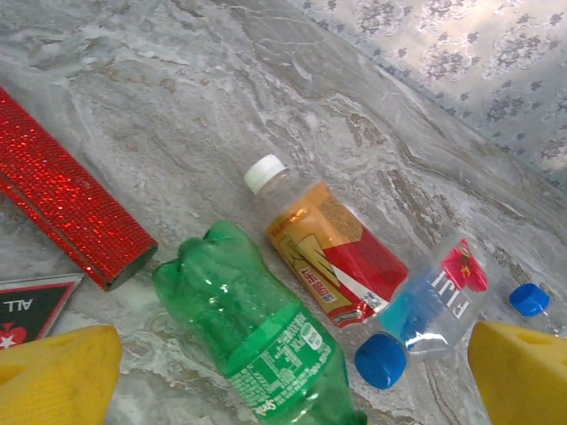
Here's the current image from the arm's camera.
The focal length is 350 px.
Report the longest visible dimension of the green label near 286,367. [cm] 5.6 centimeters.
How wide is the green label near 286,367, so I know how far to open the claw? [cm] 2.9 centimeters.
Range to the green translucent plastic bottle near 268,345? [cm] 17.6 centimeters.
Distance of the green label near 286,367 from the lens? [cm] 17.4 centimeters.
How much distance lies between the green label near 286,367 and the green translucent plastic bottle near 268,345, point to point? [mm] 14 millimeters.
